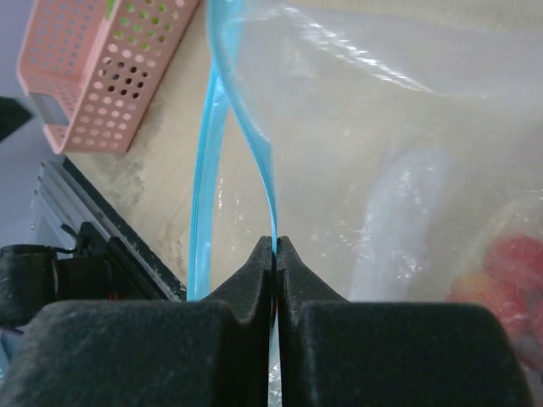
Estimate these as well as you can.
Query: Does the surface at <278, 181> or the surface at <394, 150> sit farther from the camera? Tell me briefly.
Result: The surface at <278, 181>, it's more distant.
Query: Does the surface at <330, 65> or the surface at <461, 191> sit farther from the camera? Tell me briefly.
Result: The surface at <330, 65>, it's more distant.
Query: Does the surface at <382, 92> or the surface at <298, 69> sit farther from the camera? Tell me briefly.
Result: The surface at <298, 69>, it's more distant.
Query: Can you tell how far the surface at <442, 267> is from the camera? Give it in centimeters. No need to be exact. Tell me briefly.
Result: About 23 cm.
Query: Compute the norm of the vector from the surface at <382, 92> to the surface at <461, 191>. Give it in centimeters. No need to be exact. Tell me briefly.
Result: Roughly 9 cm in a straight line.
